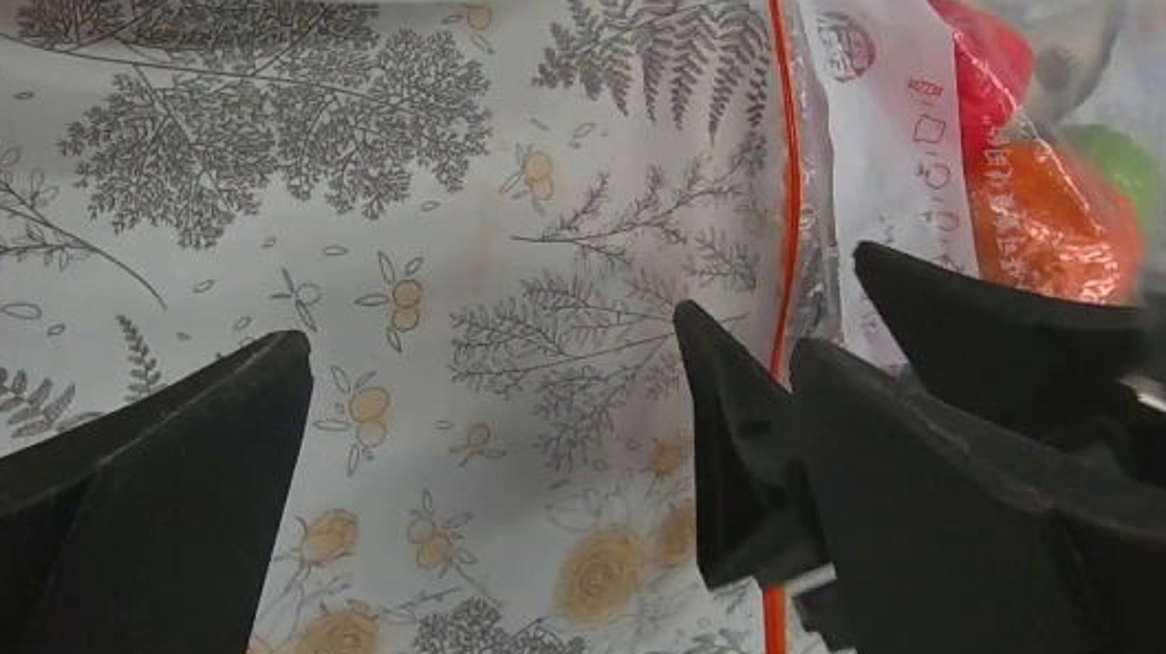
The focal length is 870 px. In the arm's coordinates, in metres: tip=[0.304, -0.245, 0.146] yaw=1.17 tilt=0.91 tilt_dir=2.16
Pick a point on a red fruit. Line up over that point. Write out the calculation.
Red fruit: at (992, 51)
Going straight down, the gripper lands at: (300, 258)
Gap right in the picture ≈ 0.222 m
Gap up in the picture ≈ 0.065 m
Picture right, in the arm's axes = (cos(yaw), sin(yaw)) = (cos(1.17), sin(1.17)) = (0.390, 0.921)
Picture up, in the arm's axes = (-sin(yaw), cos(yaw)) = (-0.921, 0.390)
Move = gap right × picture right + gap up × picture up = 0.222 × (0.390, 0.921) + 0.065 × (-0.921, 0.390) = (0.027, 0.230) m
Target = tip + move = (0.304, -0.245) + (0.027, 0.230) = (0.331, -0.015) m
Length of the move = √(0.027² + 0.230²) = 0.232 m
Lined up before the move (within 0.02 m)? 0.232 ≥ 0.02, so no
